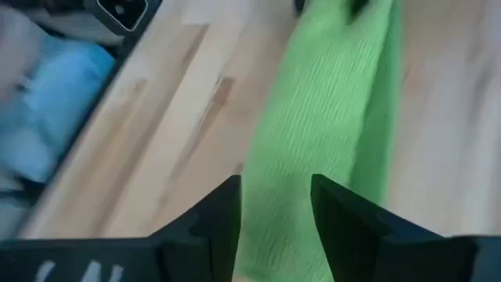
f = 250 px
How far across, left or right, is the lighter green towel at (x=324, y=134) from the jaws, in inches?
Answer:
1.0 inches right
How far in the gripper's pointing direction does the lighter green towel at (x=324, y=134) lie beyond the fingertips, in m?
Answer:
around 0.025 meters
